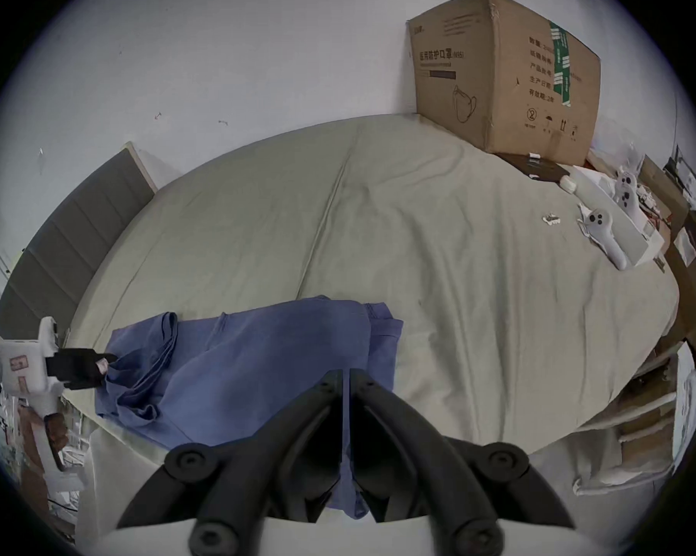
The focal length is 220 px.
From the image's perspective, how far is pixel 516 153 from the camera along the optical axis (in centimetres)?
45.5

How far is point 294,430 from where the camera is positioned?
5.8cm

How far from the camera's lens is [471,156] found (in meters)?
0.437

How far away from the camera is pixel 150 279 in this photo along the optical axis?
1.089ft

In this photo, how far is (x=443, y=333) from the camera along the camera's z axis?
0.192 m

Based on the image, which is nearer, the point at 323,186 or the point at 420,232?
the point at 420,232

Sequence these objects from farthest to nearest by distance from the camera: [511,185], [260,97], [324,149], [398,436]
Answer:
[260,97]
[324,149]
[511,185]
[398,436]

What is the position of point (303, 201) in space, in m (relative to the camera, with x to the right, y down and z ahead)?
(-0.080, -0.138, 0.377)

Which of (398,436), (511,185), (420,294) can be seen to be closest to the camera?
(398,436)

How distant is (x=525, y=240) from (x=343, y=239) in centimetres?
26.8

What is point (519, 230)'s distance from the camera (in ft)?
0.859

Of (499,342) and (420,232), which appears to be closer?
(499,342)

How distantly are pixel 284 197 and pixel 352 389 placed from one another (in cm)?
40.2

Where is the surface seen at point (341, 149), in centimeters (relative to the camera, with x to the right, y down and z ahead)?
(-1.6, -35.3, 53.8)

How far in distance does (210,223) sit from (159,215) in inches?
16.39

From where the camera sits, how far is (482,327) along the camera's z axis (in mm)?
188

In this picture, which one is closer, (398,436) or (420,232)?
(398,436)

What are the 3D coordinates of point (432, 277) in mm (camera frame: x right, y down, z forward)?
(94, -1, 233)

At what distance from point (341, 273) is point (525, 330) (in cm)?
21.6

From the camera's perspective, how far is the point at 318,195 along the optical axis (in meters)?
0.384

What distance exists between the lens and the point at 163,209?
0.597 meters

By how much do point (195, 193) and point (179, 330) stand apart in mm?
568

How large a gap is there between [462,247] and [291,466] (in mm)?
281
